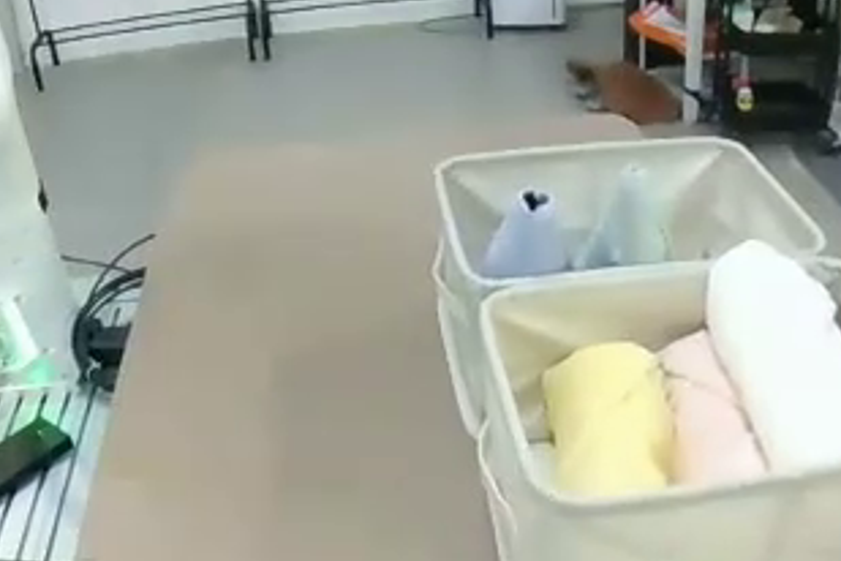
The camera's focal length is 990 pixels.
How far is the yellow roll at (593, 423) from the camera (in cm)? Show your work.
True size ≈ 8.1 cm
Edge pixels: (552, 430), (668, 411)
Apparent size = sqrt((668 - 552)^2 + (430 - 411)^2) = 118 px
Distance = focal length * true size / apparent size = 990 * 8.1 / 118 = 68.0 cm
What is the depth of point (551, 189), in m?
0.864
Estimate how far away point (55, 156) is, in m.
3.679
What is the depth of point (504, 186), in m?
0.861
